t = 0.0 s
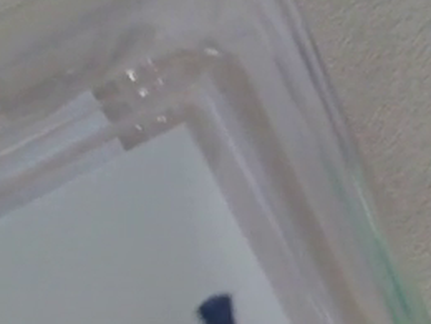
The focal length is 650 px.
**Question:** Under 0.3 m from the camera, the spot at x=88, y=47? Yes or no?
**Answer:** Yes.

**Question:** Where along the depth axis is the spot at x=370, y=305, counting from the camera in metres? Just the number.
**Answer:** 0.123

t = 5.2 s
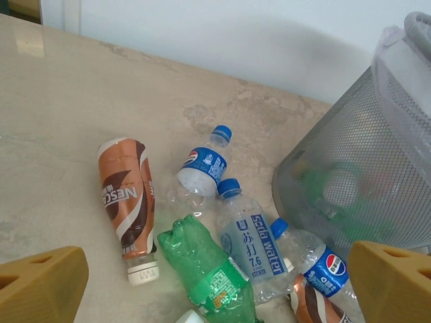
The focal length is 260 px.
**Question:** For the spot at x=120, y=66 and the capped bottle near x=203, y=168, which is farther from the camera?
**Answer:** spot at x=120, y=66

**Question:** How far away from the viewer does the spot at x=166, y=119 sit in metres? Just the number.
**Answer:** 0.442

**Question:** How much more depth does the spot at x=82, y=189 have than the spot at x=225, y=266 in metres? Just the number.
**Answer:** 0.047

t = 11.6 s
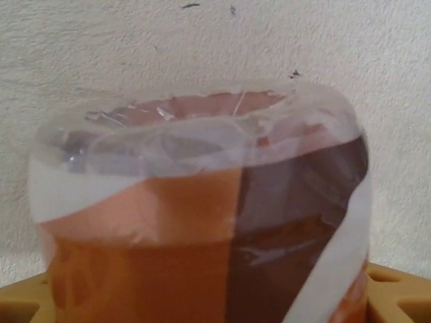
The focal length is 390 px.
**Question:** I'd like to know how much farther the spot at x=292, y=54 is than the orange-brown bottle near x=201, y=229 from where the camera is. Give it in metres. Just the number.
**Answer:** 0.054

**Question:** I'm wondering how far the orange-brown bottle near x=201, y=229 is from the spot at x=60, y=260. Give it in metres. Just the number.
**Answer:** 0.024

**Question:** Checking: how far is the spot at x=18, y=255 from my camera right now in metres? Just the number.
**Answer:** 0.107

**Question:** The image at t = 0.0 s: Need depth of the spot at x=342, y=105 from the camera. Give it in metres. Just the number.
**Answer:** 0.123

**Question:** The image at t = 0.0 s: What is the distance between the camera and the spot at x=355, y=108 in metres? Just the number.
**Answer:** 0.123

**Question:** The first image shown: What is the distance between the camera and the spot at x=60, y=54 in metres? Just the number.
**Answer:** 0.111

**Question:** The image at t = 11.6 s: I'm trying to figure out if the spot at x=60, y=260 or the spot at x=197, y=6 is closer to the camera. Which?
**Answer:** spot at x=60, y=260

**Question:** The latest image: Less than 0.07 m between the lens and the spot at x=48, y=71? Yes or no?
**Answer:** No.

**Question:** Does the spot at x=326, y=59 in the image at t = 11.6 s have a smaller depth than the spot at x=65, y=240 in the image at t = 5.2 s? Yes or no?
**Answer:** Yes.

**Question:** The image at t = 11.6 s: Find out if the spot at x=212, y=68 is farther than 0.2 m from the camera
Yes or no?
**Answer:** No.

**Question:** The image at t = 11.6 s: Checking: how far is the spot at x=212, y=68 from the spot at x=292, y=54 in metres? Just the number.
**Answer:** 0.024

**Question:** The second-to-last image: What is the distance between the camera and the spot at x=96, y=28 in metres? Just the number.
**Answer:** 0.499

